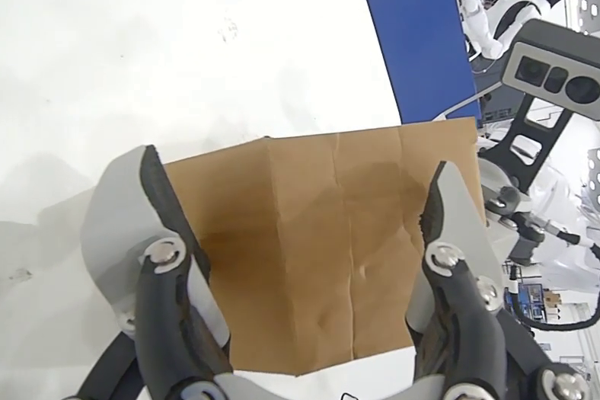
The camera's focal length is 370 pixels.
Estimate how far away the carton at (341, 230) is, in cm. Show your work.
Physical span ≈ 8.4 cm
Edges: (317, 136), (374, 355)
Span in pixels = √((374 − 317)² + (355 − 136)²) = 226 px
Distance = focal length × physical span / span in pixels = 370 × 8.4 / 226 = 13.8 cm
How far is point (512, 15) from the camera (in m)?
2.200
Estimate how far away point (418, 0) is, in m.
1.072
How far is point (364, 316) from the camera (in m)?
0.132
